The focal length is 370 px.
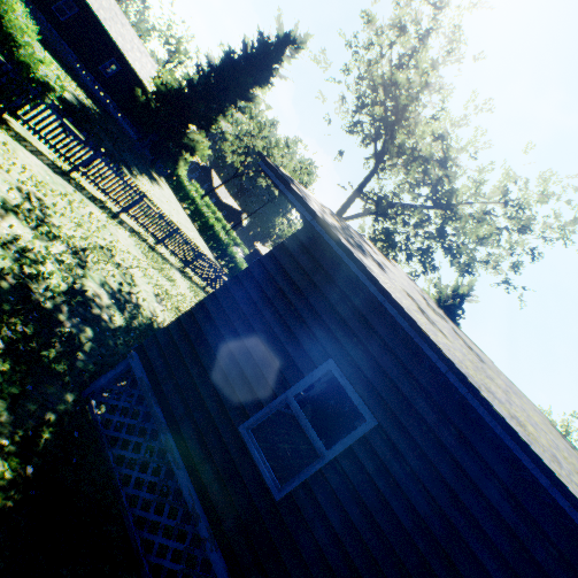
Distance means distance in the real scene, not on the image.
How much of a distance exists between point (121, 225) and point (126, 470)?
1105cm

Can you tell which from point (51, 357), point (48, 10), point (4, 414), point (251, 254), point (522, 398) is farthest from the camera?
point (251, 254)

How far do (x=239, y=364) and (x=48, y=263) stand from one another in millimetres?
5051

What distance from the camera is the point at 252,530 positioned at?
4602 mm

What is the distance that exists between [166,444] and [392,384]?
3211 millimetres

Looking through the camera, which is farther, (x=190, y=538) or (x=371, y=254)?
(x=371, y=254)

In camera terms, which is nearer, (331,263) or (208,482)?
(208,482)

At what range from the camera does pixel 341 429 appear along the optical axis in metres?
14.1

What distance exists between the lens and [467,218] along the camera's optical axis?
21.5 m

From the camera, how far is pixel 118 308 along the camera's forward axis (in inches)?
368

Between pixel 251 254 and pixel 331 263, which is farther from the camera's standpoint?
pixel 251 254

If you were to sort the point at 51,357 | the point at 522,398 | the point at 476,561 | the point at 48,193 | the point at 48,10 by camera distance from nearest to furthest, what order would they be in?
the point at 476,561
the point at 51,357
the point at 522,398
the point at 48,193
the point at 48,10

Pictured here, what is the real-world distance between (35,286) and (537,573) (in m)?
8.28

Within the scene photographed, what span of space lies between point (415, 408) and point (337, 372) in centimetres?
109

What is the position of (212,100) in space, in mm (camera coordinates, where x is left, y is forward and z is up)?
(7518, 36149, 18632)

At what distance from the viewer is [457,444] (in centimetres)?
434

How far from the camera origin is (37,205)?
9.05 meters

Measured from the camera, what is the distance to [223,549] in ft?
15.1

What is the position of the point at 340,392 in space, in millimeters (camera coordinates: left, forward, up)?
(-2091, 14669, -4099)

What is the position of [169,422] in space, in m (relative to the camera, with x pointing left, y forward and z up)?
(1.72, 5.44, -1.92)

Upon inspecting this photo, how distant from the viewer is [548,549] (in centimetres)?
376

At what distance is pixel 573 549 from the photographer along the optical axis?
371cm

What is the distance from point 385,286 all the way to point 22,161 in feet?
34.8
